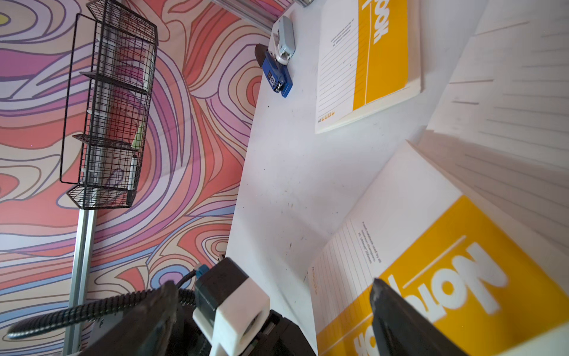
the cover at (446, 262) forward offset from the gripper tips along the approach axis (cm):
2
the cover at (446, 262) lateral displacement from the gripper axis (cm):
10 to the right
